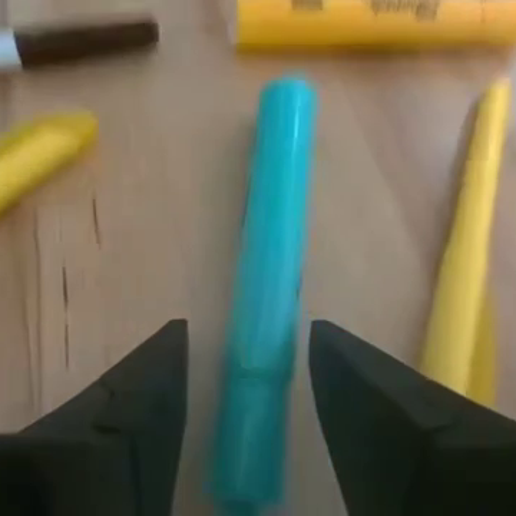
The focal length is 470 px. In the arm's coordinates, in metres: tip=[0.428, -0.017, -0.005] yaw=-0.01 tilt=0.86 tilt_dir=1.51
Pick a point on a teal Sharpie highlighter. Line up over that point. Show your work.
Teal Sharpie highlighter: at (250, 442)
Spot straight below the gripper: (253, 339)
Offset right in the image ~ -0.002 m
Offset up in the image ~ -0.023 m
Image right, in the arm's axes = (cos(yaw), sin(yaw)) = (cos(-0.01), sin(-0.01)) = (1.000, -0.010)
Image up, in the arm's axes = (-sin(yaw), cos(yaw)) = (0.010, 1.000)
Move = offset right * image right + offset up * image up = -0.002 * (1.000, -0.010) + (-0.023) * (0.010, 1.000) = (-0.002, -0.023) m
New position = tip + move = (0.428, -0.017) + (-0.002, -0.023) = (0.426, -0.040) m
Distance to move = sqrt((-0.002)**2 + (-0.023)**2) = 0.023 m
Lined up to begin with (within 0.02 m)? 0.023 >= 0.02, so no
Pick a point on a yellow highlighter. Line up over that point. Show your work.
Yellow highlighter: at (17, 162)
Spot straight below the gripper: (253, 339)
Offset right in the image ~ -0.064 m
Offset up in the image ~ 0.049 m
Image right, in the arm's axes = (cos(yaw), sin(yaw)) = (cos(-0.01), sin(-0.01)) = (1.000, -0.010)
Image up, in the arm's axes = (-sin(yaw), cos(yaw)) = (0.010, 1.000)
Move = offset right * image right + offset up * image up = -0.064 * (1.000, -0.010) + 0.049 * (0.010, 1.000) = (-0.064, 0.050) m
New position = tip + move = (0.428, -0.017) + (-0.064, 0.050) = (0.364, 0.033) m
Distance to move = sqrt((-0.064)**2 + 0.050**2) = 0.081 m
Lined up to begin with (within 0.02 m)? 0.081 >= 0.02, so no
